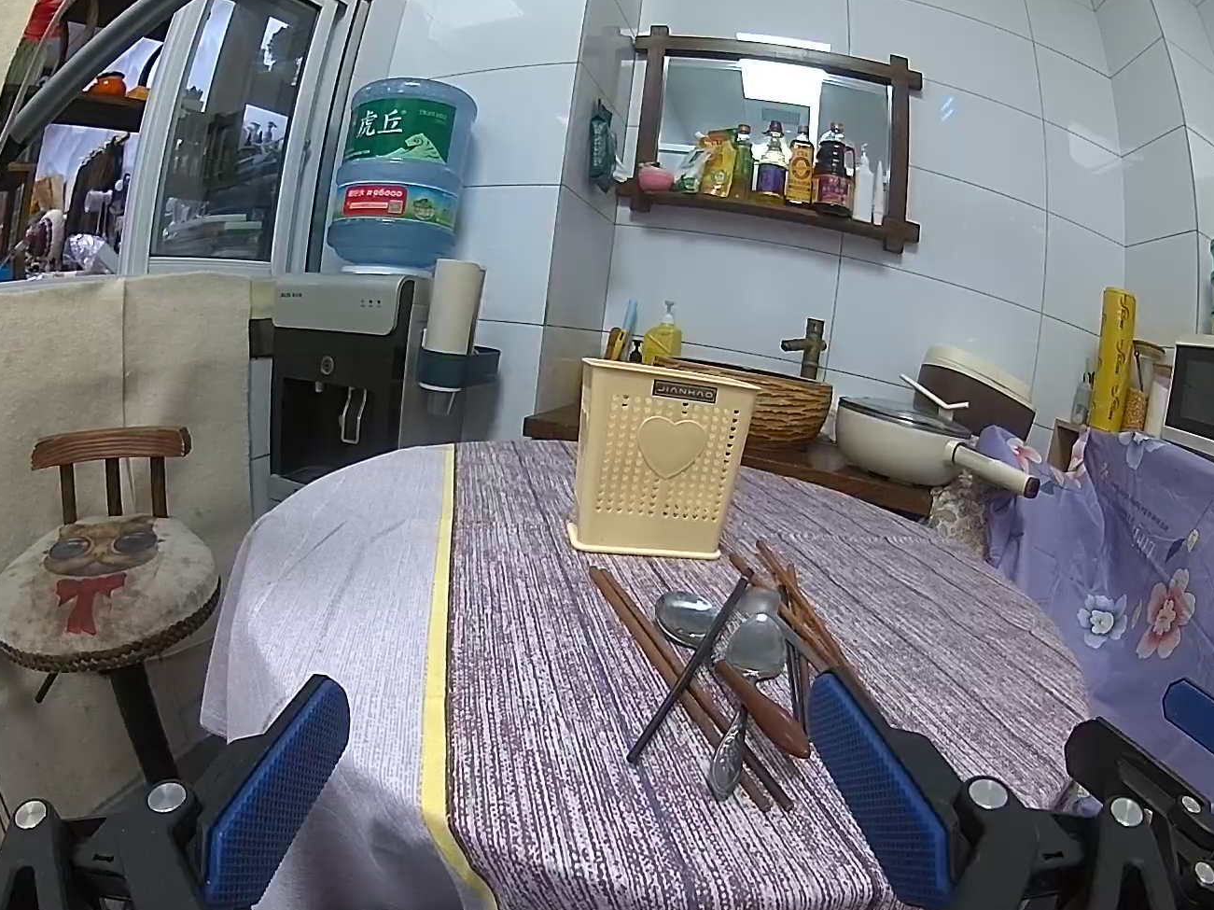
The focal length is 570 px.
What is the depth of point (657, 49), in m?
1.16
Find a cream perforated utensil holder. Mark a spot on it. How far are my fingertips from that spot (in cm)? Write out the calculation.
Where the fingertips would meet: pixel (577, 661), depth ≈ 13.1 cm
Cream perforated utensil holder: pixel (663, 464), depth ≈ 45.7 cm
Forward = object depth − fingertip depth = 45.7 − 13.1 = 32.6 cm
Right of the fingertips ≈ 6.9 cm
Down from the fingertips ≈ -7.4 cm
Straight-line distance = √(forward² + right² + down²) = √(32.6² + 6.9² + (-7.4)²) = 34.1 cm
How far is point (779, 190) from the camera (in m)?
1.15
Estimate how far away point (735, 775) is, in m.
0.23
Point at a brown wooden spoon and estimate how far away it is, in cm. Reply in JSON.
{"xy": [769, 713], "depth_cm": 25.5}
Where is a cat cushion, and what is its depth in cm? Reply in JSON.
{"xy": [102, 582], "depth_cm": 46.2}
